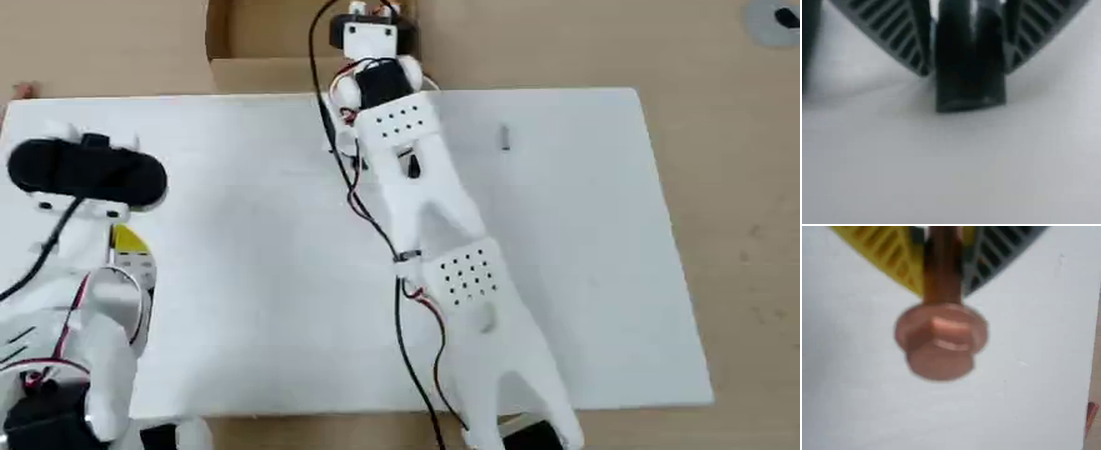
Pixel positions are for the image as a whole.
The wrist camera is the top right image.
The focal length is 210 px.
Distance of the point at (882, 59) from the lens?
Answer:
118 mm.
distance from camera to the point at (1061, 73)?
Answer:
106 mm.
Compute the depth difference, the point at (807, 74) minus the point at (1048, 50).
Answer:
23 mm.
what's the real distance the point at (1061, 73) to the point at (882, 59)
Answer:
95 mm.
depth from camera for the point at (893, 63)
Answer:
117 mm.
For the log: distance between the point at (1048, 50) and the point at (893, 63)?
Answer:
81 mm.
